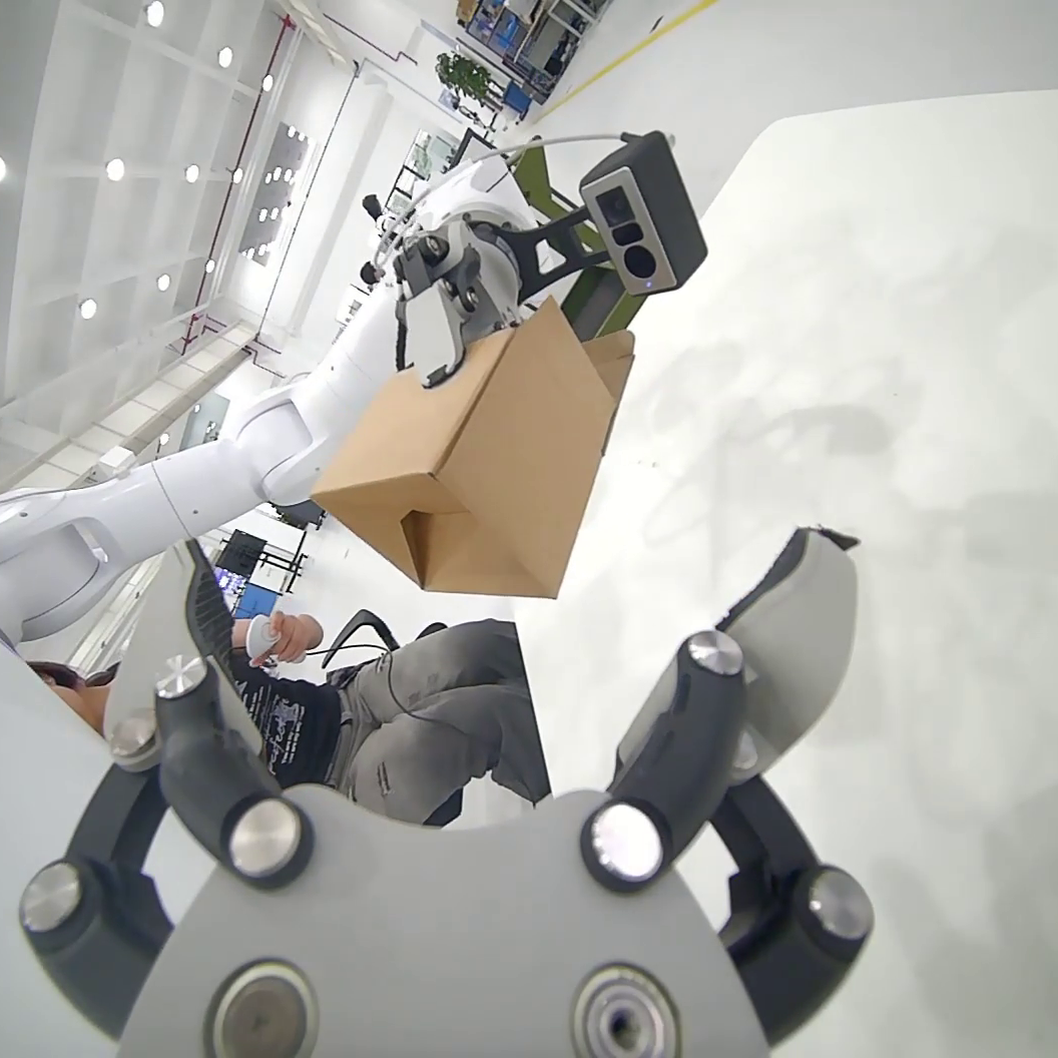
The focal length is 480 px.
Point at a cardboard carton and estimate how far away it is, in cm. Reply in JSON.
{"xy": [468, 479], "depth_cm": 16.9}
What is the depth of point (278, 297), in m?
5.822
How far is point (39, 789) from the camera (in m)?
0.277
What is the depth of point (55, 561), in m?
0.426
